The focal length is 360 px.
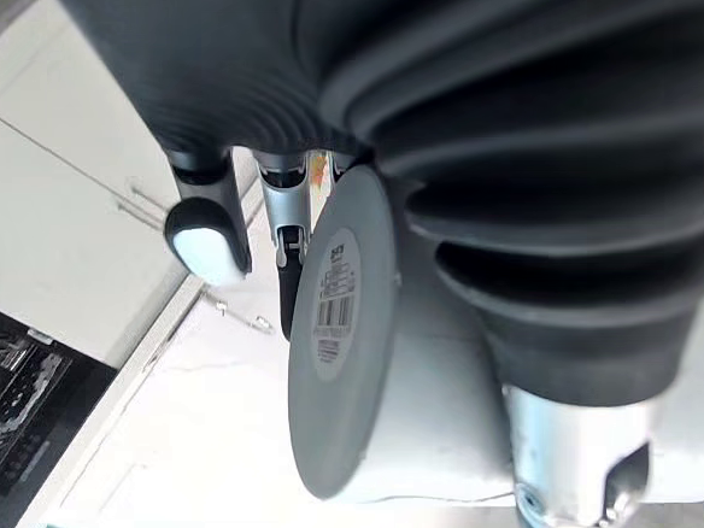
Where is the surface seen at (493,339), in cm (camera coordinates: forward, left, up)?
(6.7, -2.7, -1.4)

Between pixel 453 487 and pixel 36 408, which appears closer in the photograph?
pixel 453 487

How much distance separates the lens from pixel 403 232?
75mm

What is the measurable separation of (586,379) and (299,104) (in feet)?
0.230

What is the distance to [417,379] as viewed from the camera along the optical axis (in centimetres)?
7.2

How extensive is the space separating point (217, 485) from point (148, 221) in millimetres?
852

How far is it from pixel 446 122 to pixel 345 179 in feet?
0.194

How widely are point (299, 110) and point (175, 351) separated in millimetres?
1209

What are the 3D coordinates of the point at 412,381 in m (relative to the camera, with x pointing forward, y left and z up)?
(0.072, -0.012, -0.024)

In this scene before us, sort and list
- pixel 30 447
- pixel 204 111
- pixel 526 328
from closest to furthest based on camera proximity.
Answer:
1. pixel 526 328
2. pixel 204 111
3. pixel 30 447

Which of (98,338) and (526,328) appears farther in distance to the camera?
(98,338)

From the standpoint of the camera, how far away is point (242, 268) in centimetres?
13.4

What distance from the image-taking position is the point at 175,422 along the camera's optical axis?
1.124m

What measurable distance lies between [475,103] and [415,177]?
1.7 cm

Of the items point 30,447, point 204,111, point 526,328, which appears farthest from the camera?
point 30,447

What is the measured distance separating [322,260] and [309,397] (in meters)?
0.042

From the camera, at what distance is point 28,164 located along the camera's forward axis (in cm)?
89.8

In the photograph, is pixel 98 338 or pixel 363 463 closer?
pixel 363 463

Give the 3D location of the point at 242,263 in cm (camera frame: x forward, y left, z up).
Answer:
(13.3, 3.9, 0.0)

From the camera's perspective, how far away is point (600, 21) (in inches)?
1.49

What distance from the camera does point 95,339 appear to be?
3.047 ft

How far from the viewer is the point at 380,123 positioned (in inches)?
2.35

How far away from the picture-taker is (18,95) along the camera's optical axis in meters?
0.894
